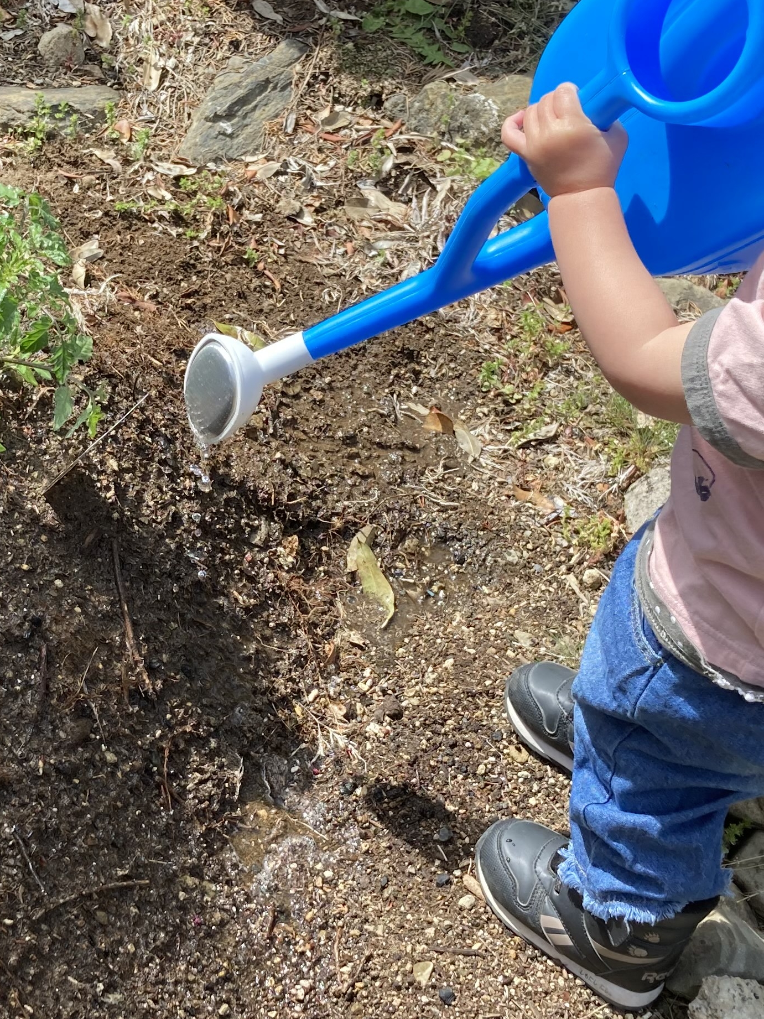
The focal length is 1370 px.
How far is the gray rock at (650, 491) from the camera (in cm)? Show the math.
Edges: (664, 458), (629, 535)
Physical span: about 16.8 cm
Span in pixels = sqrt((664 - 629)^2 + (535 - 458)^2) = 85 px
Depth = focal length * physical span / span in pixels = 1370 * 16.8 / 85 = 270.8 cm
